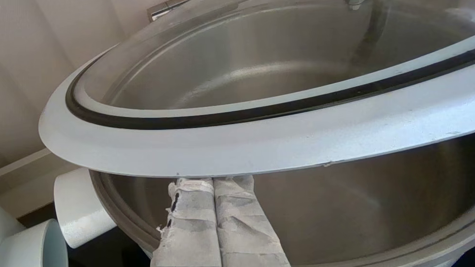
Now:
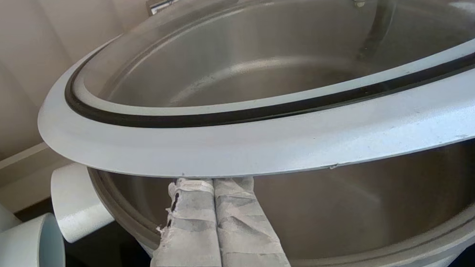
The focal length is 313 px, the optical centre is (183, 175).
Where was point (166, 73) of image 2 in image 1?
[167, 79]
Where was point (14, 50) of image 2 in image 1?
[17, 57]
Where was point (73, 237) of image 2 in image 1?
[76, 243]
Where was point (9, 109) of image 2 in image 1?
[12, 115]
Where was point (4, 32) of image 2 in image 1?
[7, 40]
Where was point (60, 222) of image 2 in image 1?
[63, 228]
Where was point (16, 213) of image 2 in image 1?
[19, 218]
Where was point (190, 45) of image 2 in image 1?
[191, 52]
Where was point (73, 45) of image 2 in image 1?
[75, 52]
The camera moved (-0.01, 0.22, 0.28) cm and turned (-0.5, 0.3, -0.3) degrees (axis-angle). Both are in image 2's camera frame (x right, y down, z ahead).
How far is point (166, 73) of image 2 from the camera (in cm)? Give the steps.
Match in image 1: (167, 79)
Lens distortion: small
Corrected for the turn = (167, 79) rotated by (0.5, -0.3, 0.3) degrees = (166, 76)
Disparity in y = 76 - 73 = 3 px, too small to triangulate
Depth by eye ≈ 33.7 cm
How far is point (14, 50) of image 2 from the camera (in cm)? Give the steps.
Match in image 1: (17, 57)
Lens distortion: small
Corrected for the turn = (17, 57) rotated by (0.5, -0.3, 0.3) degrees = (15, 53)
Disparity in y = 53 - 50 = 3 px, too small to triangulate
Depth by eye ≈ 35.2 cm
